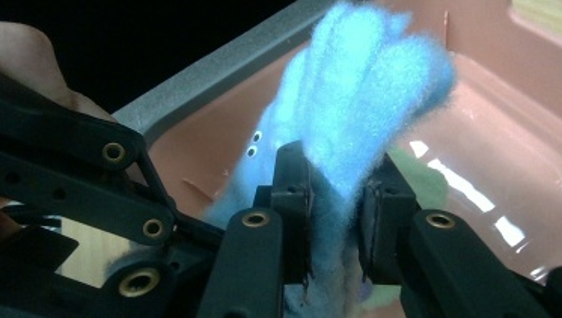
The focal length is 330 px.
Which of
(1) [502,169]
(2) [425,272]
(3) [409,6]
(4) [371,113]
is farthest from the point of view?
(3) [409,6]

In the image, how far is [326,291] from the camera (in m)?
0.09

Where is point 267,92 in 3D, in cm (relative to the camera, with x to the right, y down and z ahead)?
(-0.9, -4.7, 23.3)

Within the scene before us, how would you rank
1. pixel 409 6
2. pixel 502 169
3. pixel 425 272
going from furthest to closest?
1. pixel 409 6
2. pixel 502 169
3. pixel 425 272

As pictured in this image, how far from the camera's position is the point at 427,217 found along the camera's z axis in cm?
7.0

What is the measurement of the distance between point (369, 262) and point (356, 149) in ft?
0.09

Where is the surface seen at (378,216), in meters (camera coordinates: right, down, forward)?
(0.023, 0.013, 0.076)

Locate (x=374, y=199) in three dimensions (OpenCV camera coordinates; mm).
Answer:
(22, 10, 76)

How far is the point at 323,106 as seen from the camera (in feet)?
0.30

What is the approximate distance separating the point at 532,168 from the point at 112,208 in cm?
23.1

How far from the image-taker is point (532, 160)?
200 mm

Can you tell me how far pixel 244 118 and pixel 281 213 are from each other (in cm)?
17.2

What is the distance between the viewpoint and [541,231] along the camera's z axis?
0.590 feet

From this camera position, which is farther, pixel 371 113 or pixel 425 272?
pixel 371 113

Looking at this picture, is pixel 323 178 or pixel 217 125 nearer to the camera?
pixel 323 178

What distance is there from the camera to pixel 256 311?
48mm

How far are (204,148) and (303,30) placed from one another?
0.11m

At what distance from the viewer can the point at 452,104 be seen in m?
0.24

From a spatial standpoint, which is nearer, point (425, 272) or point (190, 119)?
point (425, 272)

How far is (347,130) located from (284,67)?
0.15 metres

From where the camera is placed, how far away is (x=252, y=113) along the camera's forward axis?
241mm

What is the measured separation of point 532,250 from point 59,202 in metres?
0.22

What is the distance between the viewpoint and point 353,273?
0.09 metres
